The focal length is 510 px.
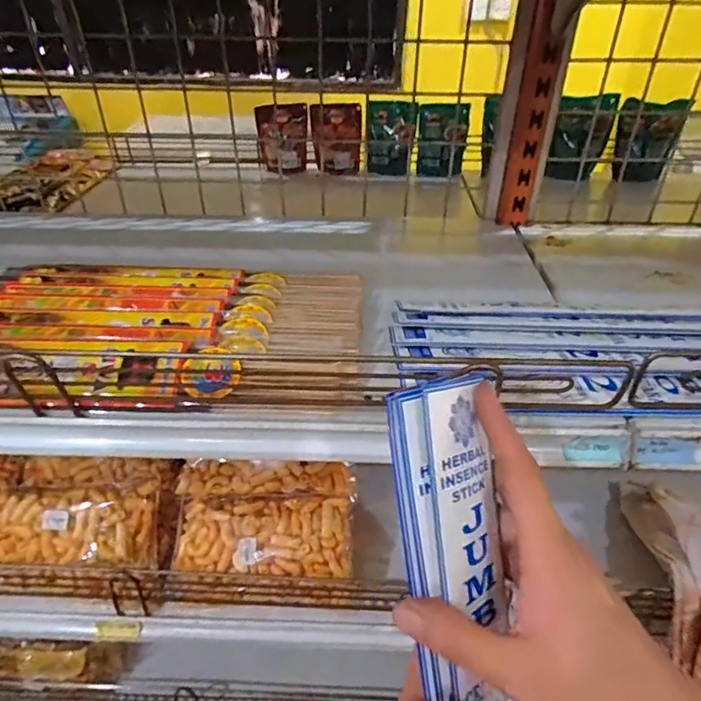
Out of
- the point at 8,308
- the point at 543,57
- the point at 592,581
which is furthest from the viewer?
the point at 543,57

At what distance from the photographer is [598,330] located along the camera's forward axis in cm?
38.7

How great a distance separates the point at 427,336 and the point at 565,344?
101 millimetres

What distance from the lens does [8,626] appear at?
1.709 feet

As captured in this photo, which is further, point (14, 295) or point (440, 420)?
point (14, 295)

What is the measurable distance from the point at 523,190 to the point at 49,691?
2.703 feet

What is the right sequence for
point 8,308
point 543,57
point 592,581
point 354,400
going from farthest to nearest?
point 543,57 > point 8,308 > point 354,400 > point 592,581

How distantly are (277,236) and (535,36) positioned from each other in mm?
325

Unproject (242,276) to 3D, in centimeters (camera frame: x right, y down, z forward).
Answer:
(-9.5, -6.5, 45.3)

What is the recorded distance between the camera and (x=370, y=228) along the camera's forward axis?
60.2cm

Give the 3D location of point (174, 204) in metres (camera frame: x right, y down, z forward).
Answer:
(-0.220, -0.183, 0.642)

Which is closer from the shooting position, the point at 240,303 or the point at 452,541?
the point at 452,541

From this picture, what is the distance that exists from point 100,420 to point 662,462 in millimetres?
372

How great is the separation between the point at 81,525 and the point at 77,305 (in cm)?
21.2

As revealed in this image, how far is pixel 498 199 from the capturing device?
0.611 metres

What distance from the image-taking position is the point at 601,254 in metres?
0.541

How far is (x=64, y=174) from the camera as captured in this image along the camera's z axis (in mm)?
879

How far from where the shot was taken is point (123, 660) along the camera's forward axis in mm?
667

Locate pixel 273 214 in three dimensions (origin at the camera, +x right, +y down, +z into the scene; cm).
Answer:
(-9.5, -16.9, 63.6)

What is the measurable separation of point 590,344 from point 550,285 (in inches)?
4.81

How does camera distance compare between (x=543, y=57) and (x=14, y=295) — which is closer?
(x=14, y=295)

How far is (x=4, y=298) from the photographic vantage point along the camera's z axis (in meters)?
0.414

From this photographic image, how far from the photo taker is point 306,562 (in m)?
0.471
